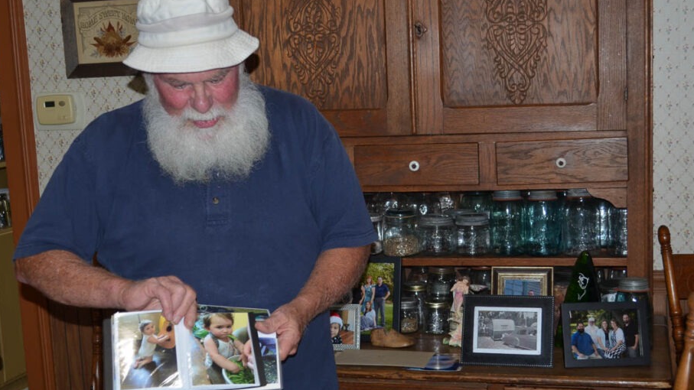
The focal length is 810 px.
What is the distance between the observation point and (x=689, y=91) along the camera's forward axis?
2528 millimetres

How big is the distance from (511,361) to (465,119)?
2.36 ft

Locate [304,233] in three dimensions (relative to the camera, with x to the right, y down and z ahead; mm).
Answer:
(-92, 84, 1769)

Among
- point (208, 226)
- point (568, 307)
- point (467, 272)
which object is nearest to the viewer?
point (208, 226)

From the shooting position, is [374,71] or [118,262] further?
[374,71]

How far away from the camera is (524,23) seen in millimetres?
2326

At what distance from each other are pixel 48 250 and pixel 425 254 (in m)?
1.29

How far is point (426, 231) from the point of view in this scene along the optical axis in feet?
8.78

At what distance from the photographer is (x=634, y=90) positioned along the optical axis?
2290mm

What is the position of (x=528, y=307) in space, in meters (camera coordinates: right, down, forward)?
(0.53, 0.33, 2.39)

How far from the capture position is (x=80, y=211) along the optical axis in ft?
5.72

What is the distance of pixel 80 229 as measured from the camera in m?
1.75

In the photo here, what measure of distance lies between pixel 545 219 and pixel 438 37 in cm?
68

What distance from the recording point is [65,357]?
114 inches

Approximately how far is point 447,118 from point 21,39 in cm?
156

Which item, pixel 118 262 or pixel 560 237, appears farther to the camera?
pixel 560 237

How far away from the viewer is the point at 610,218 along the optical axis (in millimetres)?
2544

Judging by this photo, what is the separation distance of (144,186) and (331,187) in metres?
0.41

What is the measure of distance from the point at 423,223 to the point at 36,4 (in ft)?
5.13

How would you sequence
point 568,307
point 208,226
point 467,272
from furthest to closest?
point 467,272 > point 568,307 > point 208,226

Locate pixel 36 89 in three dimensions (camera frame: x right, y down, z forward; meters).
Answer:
(-1.11, -0.38, 2.91)

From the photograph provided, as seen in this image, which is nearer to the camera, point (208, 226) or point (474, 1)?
point (208, 226)

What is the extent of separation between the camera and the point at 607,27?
228cm
